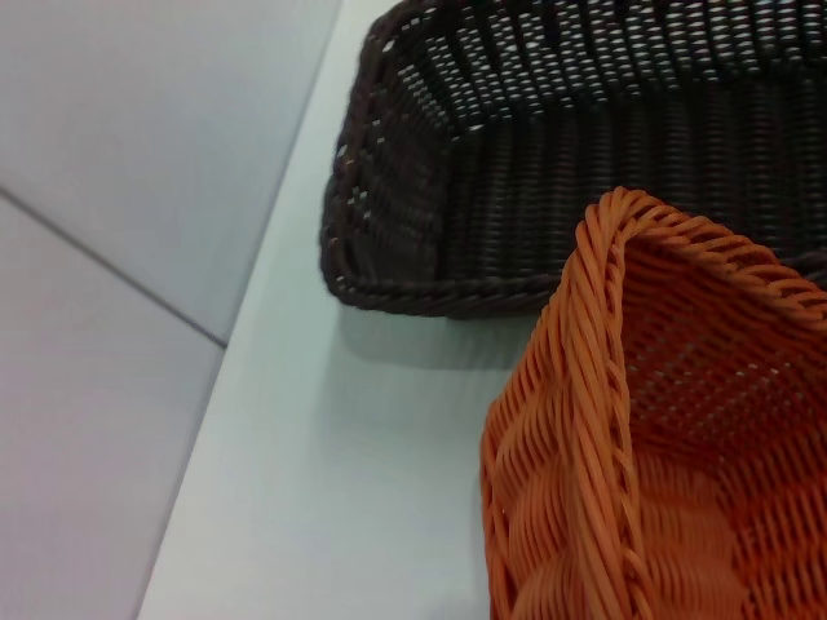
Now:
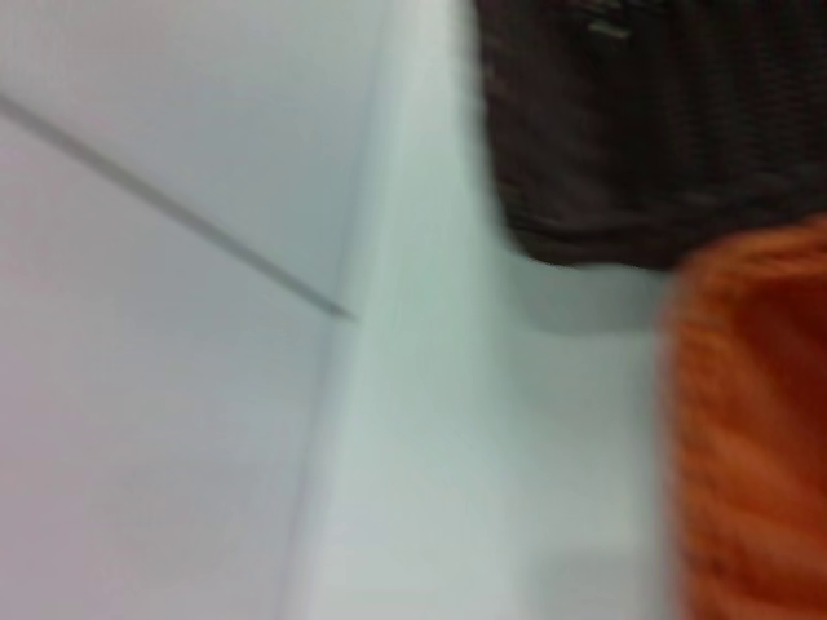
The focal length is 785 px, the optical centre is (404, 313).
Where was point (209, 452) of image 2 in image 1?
[154, 472]
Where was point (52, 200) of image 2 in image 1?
[40, 262]
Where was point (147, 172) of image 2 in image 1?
[117, 240]
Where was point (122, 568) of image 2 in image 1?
[77, 562]
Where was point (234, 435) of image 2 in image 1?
[175, 459]
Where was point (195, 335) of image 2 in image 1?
[148, 373]
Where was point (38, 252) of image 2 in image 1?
[27, 302]
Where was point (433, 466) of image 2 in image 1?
[337, 486]
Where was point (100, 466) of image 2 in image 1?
[64, 477]
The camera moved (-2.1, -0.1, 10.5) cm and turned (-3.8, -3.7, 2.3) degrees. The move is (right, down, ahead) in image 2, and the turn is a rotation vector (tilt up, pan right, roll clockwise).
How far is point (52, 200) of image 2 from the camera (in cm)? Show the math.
Match in image 1: (40, 262)
Lens distortion: small
Corrected for the turn = (40, 262) rotated by (3.8, 3.7, -2.3) degrees = (95, 225)
Parallax in x = 95 - 52 = 43 px
Pixels from centre = 95 - 404 = -309 px
Depth = (focal length * move right - pixels from centre * move ahead) / parallax = (785 * (-2.1) - (-309) * 10.5) / 43 = (-1648.5 - (-3244.5)) / 43 = 1596 / 43 = 37.1 cm
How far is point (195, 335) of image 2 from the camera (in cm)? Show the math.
Match in image 1: (148, 373)
Lens distortion: small
Corrected for the turn = (148, 373) rotated by (3.8, 3.7, -2.3) degrees = (205, 329)
Parallax in x = 205 - 195 = 10 px
Pixels from centre = 205 - 404 = -199 px
Depth = (focal length * move right - pixels from centre * move ahead) / parallax = (785 * (-2.1) - (-199) * 10.5) / 10 = (-1648.5 - (-2089.5)) / 10 = 441 / 10 = 44.1 cm
